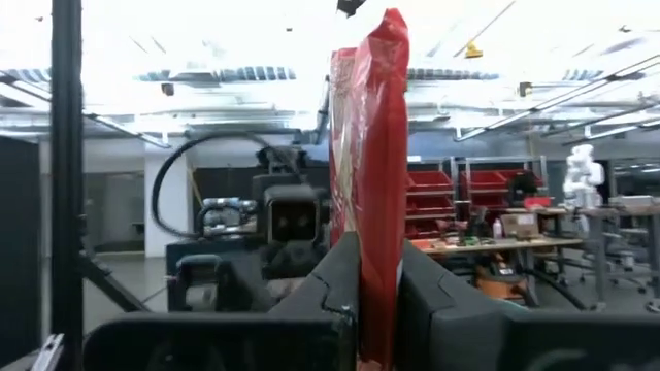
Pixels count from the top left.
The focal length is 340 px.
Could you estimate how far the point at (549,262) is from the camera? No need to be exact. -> About 12 ft
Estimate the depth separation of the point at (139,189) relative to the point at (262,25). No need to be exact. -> About 5 ft
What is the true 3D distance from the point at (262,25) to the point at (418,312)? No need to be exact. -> About 12 ft
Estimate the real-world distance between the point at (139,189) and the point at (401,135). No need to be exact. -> About 18 ft
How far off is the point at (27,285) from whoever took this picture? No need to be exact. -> About 8 ft
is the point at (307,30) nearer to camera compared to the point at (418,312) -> Nope
